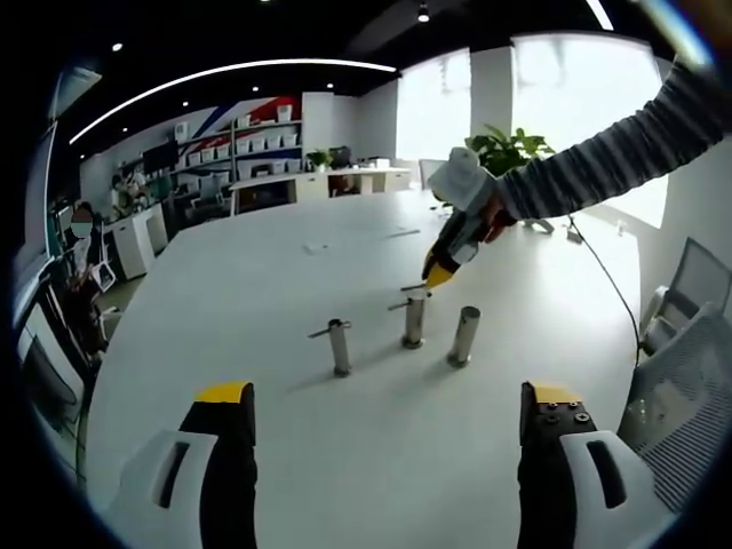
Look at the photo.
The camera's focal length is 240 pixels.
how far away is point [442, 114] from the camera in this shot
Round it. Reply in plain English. The camera is separated from point [442, 114] by 301 cm.
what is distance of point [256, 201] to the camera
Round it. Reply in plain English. Point [256, 201] appears at a camera distance of 422 cm.
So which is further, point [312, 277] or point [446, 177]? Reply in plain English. Of point [312, 277] and point [446, 177], the one farther from the camera is point [312, 277].
